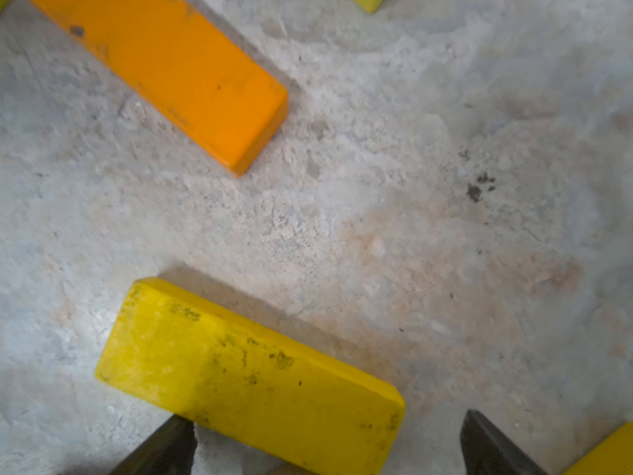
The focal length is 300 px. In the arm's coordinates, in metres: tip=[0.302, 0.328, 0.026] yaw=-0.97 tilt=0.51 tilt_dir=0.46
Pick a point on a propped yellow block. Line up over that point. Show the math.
Propped yellow block: pixel (252, 381)
Spot straight below the gripper: (324, 423)
Gap right in the image ≈ -0.021 m
Gap up in the image ≈ 0.015 m
Image right, in the arm's axes = (cos(yaw), sin(yaw)) = (cos(-0.97), sin(-0.97)) = (0.565, -0.825)
Image up, in the arm's axes = (-sin(yaw), cos(yaw)) = (0.825, 0.565)
Move = gap right · image right + gap up · image up = -0.021 · (0.565, -0.825) + 0.015 · (0.825, 0.565) = (0.001, 0.026) m
Goal = tip + move = (0.302, 0.328) + (0.001, 0.026) = (0.303, 0.354) m
Distance to move = √(0.001² + 0.026²) = 0.026 m
Lined up before moving (within 0.02 m)? 0.026 ≥ 0.02, so no
